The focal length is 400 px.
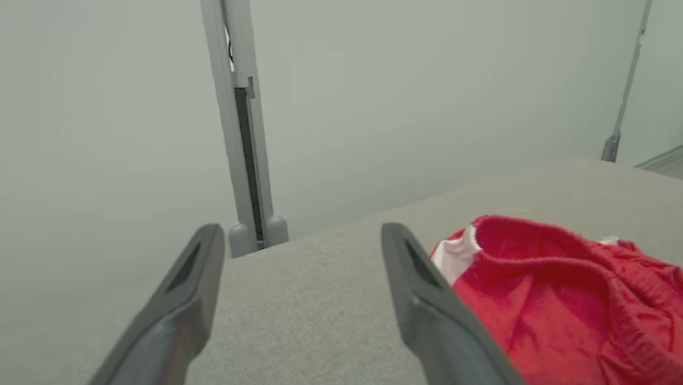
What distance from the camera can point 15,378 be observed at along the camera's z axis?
0.273m

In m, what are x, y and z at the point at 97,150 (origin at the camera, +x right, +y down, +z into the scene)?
(-0.372, -0.065, 0.577)

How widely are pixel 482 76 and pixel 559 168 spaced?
12.70 inches

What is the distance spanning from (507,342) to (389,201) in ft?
2.112

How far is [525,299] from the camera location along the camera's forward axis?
0.865ft

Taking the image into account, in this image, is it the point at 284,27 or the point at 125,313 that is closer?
the point at 125,313

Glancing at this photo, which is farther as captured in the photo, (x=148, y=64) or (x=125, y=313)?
(x=148, y=64)

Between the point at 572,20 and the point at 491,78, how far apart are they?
0.245 m

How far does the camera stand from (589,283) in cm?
25.2

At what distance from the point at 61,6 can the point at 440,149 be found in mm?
728

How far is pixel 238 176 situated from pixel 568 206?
0.512 m

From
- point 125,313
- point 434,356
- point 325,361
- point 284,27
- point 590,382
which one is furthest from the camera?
point 284,27

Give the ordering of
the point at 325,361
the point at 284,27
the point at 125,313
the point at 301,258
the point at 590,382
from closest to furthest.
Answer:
1. the point at 590,382
2. the point at 325,361
3. the point at 125,313
4. the point at 301,258
5. the point at 284,27

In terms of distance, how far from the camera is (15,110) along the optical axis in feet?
1.669

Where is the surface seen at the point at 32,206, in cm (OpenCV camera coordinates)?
(-46.5, 2.0, 55.6)

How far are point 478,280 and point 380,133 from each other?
552mm

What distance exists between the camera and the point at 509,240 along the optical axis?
0.971 feet

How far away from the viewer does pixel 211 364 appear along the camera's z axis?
278 mm

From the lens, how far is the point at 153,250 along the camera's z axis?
67.4 centimetres

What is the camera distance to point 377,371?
26.8cm

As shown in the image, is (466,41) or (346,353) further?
(466,41)

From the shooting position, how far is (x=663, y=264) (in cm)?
26.4

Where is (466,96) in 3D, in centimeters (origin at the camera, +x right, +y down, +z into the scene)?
(26.6, -20.5, 87.5)
